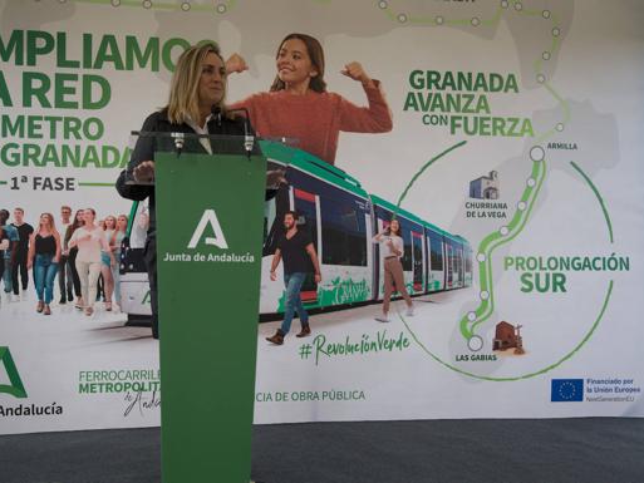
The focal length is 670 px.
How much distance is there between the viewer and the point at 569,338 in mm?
4537

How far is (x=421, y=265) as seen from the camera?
441 cm

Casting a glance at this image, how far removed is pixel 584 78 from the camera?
4.67 m

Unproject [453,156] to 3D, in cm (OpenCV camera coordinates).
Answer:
(87, -56, 447)

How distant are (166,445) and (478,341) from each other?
277 cm

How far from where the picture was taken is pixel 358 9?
4365 millimetres

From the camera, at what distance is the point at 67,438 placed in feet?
12.2

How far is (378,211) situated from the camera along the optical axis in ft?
14.3

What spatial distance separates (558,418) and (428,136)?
2025 mm

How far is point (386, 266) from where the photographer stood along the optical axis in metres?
4.39

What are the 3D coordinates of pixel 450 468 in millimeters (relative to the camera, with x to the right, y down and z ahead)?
(600, 1065, 3184)

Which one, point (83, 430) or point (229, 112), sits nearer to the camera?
point (229, 112)

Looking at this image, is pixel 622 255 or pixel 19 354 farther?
pixel 622 255

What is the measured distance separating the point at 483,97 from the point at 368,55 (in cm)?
83

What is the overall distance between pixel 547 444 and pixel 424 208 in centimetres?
160

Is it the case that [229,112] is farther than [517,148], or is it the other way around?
[517,148]

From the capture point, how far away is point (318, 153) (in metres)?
4.25

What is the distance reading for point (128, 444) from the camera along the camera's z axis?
140 inches

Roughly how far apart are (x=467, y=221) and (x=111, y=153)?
2.31 m

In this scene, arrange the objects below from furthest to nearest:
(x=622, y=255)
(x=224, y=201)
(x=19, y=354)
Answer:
(x=622, y=255), (x=19, y=354), (x=224, y=201)

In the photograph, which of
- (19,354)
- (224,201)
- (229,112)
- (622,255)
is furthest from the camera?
(622,255)

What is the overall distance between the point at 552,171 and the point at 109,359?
10.2 ft

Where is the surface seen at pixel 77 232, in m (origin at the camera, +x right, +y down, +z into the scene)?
(-1.46, -0.05, 3.98)
